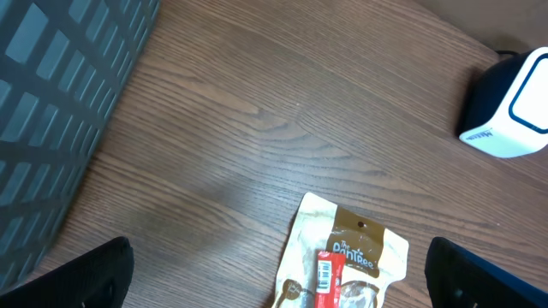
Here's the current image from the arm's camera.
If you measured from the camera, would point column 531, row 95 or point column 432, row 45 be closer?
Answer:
It looks like point column 531, row 95 is nearer.
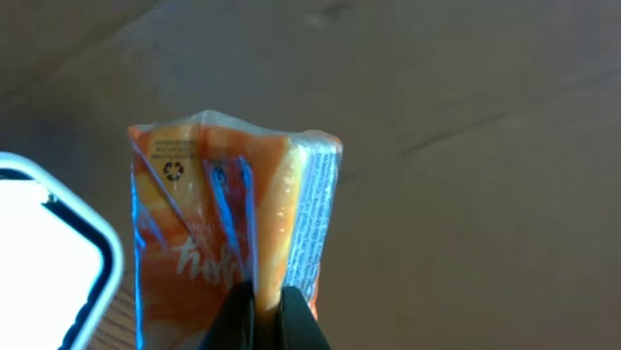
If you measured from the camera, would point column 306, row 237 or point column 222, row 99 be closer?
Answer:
It looks like point column 306, row 237 is nearer.
